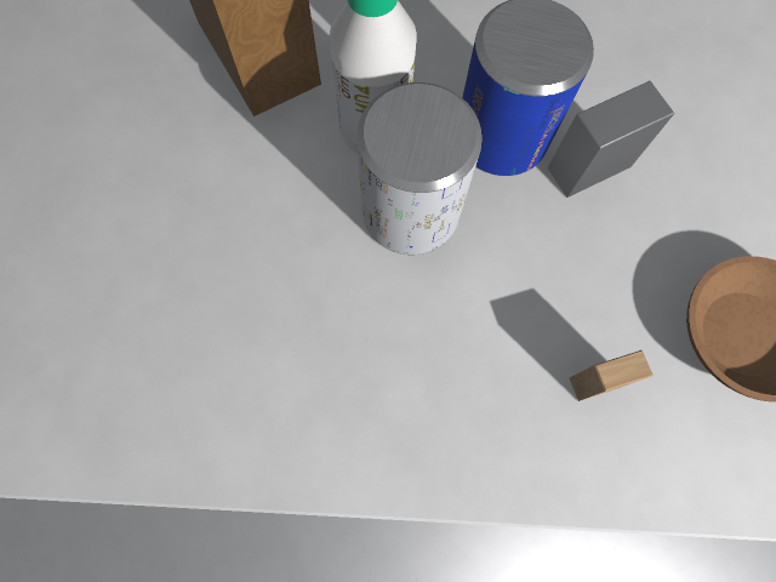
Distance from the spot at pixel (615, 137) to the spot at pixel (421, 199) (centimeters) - 14.3 centimeters
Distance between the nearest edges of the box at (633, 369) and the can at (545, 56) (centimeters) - 15.7 centimeters
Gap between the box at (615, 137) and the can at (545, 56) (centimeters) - 0.7 centimeters
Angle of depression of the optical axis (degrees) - 73 degrees
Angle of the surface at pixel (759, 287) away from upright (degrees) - 51 degrees
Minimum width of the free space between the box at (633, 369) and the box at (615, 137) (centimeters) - 13.0 centimeters
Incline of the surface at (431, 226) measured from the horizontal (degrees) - 90 degrees
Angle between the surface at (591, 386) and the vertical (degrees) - 0 degrees
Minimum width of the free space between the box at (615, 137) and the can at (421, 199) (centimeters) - 7.6 centimeters
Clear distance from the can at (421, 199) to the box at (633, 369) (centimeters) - 13.0 centimeters
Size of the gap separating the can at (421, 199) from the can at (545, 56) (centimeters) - 2.4 centimeters
